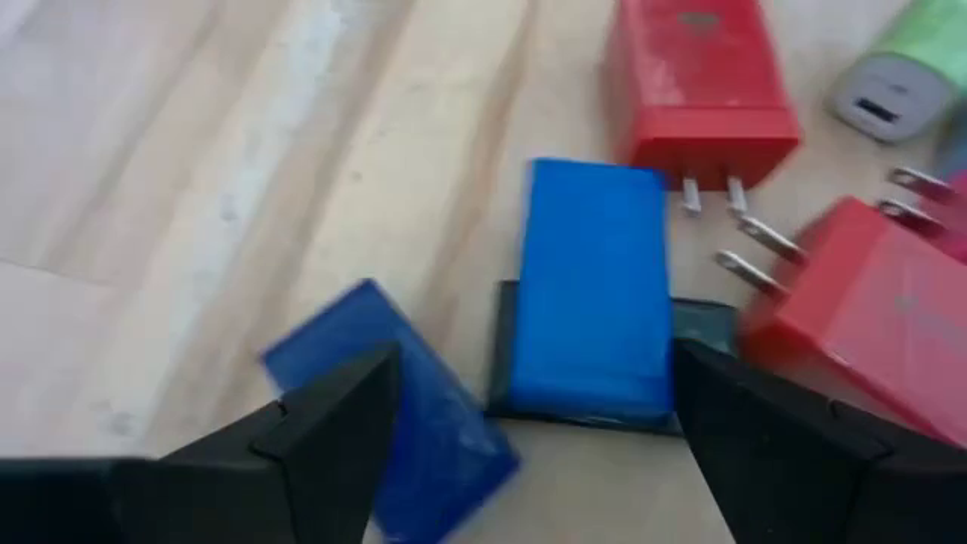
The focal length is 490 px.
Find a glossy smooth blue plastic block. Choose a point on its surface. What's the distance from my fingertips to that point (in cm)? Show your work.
Where the fingertips would meet: pixel (533, 355), depth ≈ 10.9 cm
Glossy smooth blue plastic block: pixel (593, 339), depth ≈ 10.3 cm
Ahead = object depth - fingertip depth = 10.3 - 10.9 = -0.6 cm
Right of the fingertips ≈ 1.2 cm
Down from the fingertips ≈ -0.4 cm
Distance = √(ahead² + right² + down²) = √((-0.6)² + 1.2² + (-0.4)²) = 1.4 cm
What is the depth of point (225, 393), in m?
0.128
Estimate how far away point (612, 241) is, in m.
0.113
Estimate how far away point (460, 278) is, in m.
0.141
